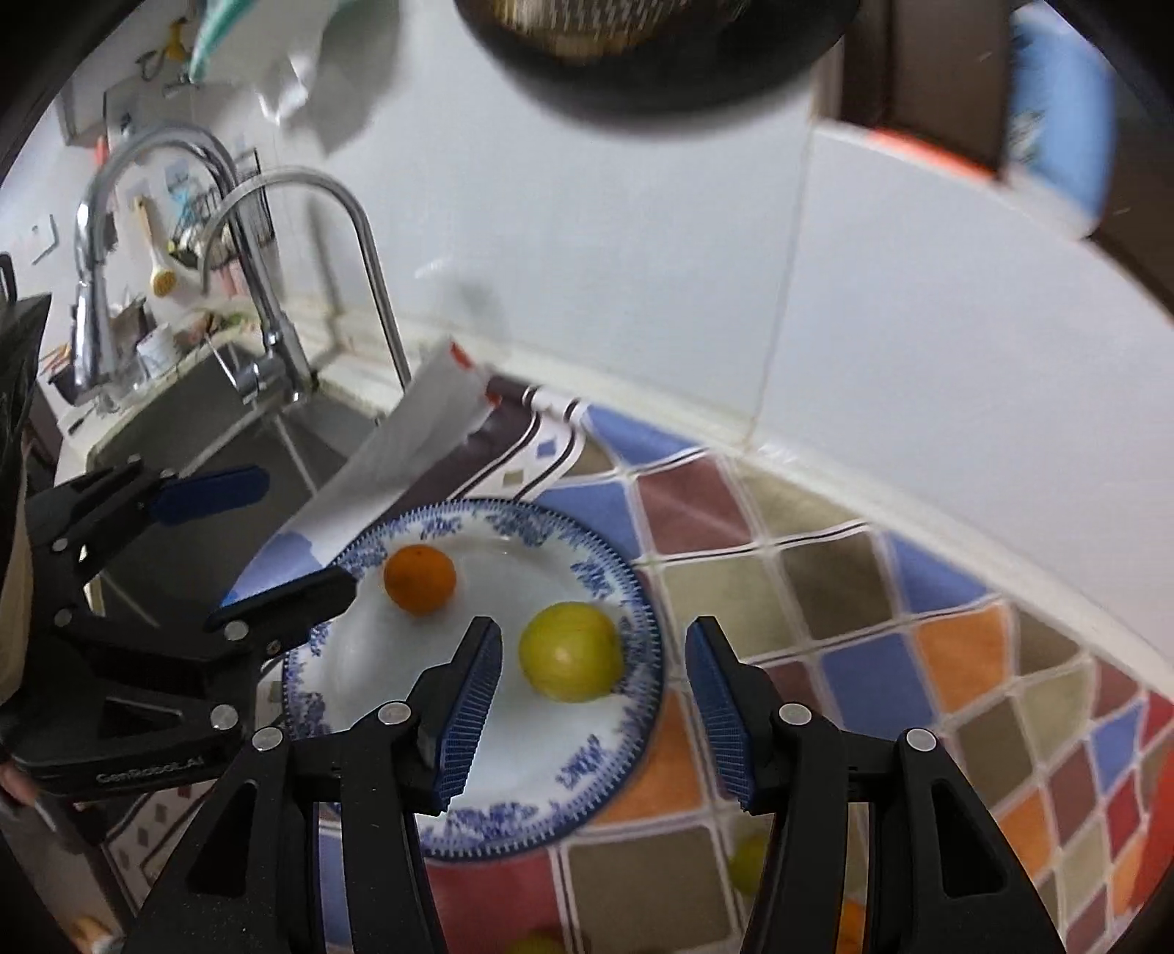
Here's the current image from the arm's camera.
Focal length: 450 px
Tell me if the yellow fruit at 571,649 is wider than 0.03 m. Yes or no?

Yes

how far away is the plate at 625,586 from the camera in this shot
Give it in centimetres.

25.2

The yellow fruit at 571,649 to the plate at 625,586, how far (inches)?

2.7

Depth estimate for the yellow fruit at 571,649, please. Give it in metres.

0.192

